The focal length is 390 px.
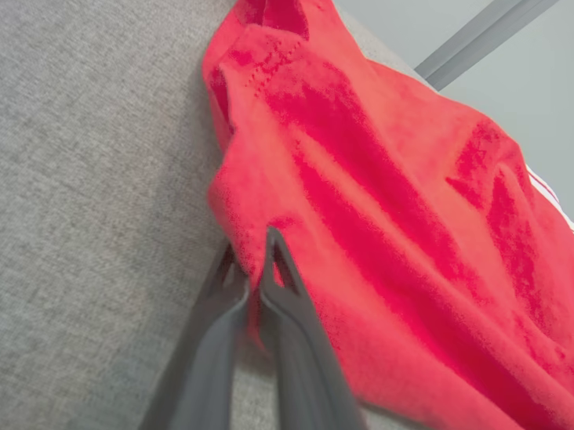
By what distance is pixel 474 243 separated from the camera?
20.7 centimetres

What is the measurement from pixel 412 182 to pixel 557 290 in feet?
0.402

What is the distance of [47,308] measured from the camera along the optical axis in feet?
0.273

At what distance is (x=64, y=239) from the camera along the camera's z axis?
0.300ft

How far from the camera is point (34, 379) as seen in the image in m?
0.076

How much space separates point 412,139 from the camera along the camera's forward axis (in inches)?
8.60

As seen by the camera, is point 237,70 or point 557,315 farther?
point 557,315

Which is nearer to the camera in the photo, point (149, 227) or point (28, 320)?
point (28, 320)

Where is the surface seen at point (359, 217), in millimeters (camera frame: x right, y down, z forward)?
(26, 1, 146)

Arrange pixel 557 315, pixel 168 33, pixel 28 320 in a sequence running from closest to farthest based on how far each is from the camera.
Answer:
1. pixel 28 320
2. pixel 168 33
3. pixel 557 315

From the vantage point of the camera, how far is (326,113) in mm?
158

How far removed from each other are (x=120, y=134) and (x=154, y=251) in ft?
0.129

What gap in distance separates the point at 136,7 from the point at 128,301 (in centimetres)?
11.6

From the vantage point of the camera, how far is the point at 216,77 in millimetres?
144

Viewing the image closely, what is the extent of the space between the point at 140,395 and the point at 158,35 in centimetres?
12.7

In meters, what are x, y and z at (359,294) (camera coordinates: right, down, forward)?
(0.025, 0.028, 0.138)

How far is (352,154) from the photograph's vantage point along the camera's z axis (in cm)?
16.1

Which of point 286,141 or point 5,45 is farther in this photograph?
point 286,141

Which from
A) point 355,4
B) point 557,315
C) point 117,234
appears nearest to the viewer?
point 117,234

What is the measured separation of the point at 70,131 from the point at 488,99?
75.5 cm

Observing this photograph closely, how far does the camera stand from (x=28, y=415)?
0.073 m

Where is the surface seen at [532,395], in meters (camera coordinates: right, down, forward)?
(0.093, 0.069, 0.154)

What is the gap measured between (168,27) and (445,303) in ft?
0.492
